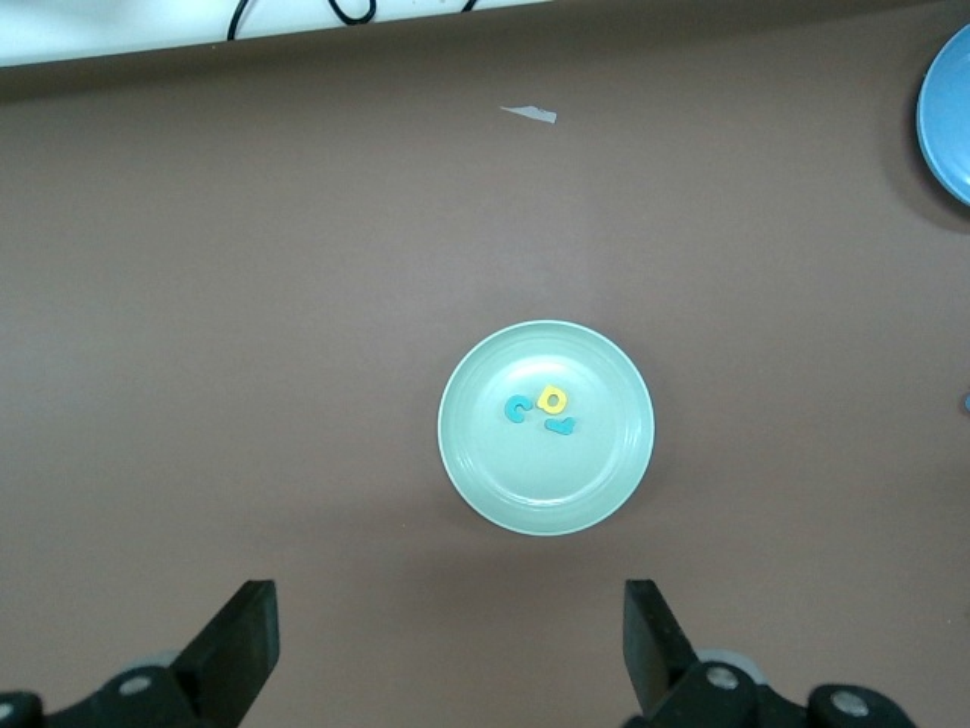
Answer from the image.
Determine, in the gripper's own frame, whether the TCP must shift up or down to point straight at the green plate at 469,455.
down
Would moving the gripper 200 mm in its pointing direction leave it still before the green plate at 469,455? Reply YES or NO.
YES
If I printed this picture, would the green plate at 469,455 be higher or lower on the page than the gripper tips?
higher
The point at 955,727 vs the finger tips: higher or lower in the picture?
lower
